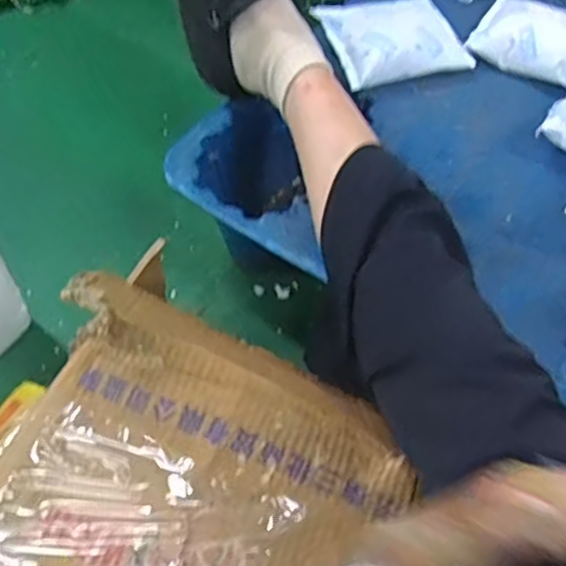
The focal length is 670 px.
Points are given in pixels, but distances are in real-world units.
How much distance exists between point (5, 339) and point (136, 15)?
1.829ft

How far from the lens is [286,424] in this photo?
442 mm

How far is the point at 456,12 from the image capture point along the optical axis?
0.88 metres

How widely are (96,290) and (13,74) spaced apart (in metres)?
0.67

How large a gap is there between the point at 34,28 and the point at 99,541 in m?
0.86

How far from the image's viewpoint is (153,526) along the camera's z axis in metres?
0.41

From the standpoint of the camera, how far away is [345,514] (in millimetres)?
425

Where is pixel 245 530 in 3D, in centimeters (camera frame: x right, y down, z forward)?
(-2.4, 15.5, 41.5)

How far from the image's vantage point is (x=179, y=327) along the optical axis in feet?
1.72

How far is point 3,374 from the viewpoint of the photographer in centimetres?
70.7

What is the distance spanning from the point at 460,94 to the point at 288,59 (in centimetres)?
24.5

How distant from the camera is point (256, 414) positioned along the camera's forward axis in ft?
1.45

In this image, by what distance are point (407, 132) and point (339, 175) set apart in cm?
18.2

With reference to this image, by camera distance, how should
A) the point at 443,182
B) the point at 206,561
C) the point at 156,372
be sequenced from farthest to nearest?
the point at 443,182
the point at 156,372
the point at 206,561

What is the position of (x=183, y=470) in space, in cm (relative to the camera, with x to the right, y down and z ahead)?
(-6.4, 12.1, 42.9)

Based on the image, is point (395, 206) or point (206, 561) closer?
point (206, 561)

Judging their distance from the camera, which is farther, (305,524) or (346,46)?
(346,46)

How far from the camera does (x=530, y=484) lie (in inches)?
13.99

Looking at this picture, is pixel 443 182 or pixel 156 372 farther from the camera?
pixel 443 182

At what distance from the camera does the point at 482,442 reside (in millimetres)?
428

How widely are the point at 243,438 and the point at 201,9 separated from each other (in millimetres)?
427

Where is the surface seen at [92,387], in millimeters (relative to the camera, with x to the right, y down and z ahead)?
(-131, 72, 462)

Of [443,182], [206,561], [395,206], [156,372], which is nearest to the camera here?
[206,561]
